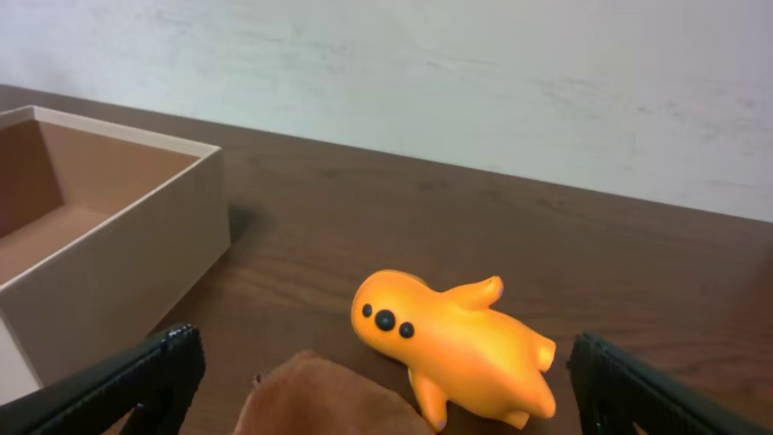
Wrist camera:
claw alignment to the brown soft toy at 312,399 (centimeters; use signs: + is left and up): [+3.5, -9.2]
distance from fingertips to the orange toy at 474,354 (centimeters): 15.9
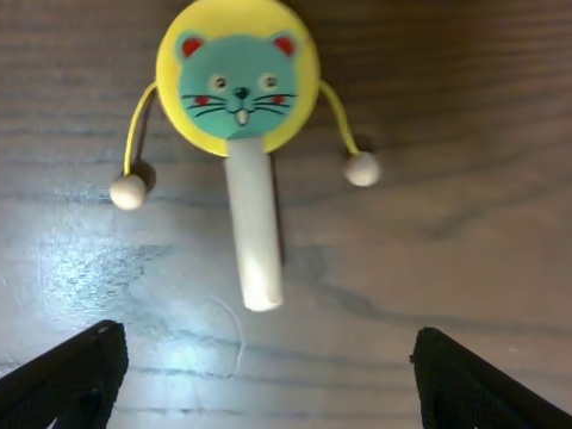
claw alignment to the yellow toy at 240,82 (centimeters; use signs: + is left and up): [+0.9, +5.8]
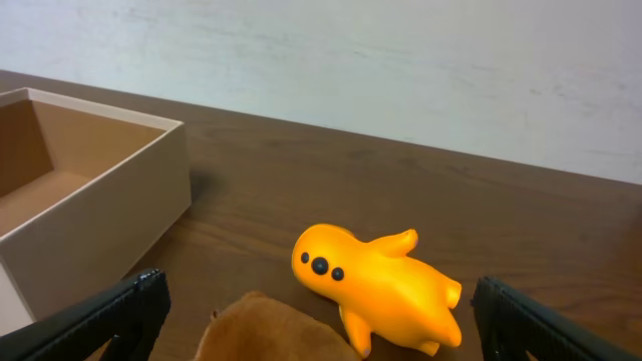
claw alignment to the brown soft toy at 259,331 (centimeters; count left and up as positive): [+3.6, -9.3]
